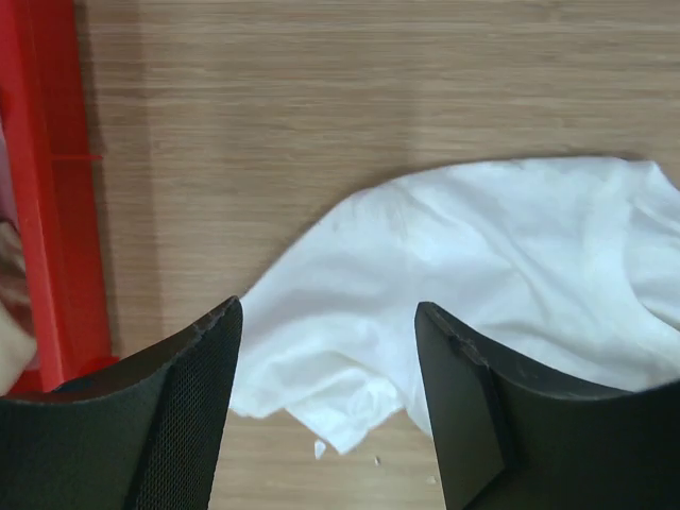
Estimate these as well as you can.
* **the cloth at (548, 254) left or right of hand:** Right.
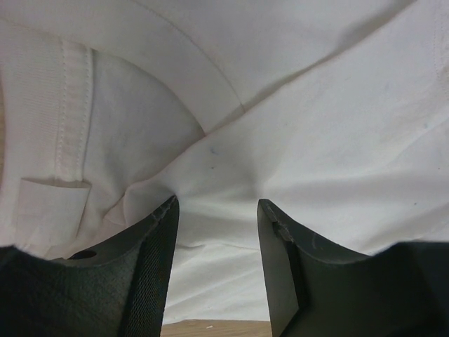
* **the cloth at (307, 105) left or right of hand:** Right.
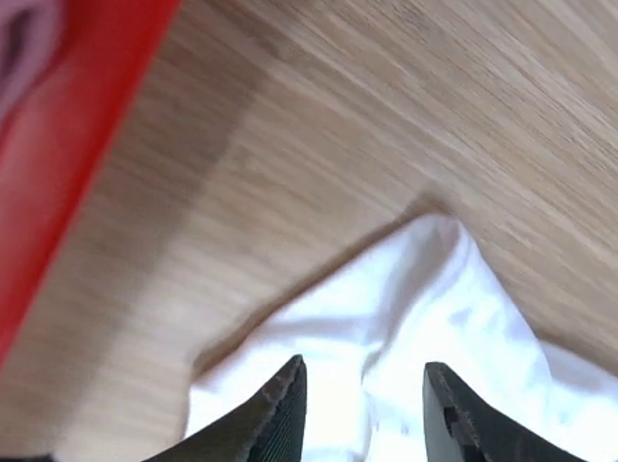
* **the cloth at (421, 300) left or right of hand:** Right.
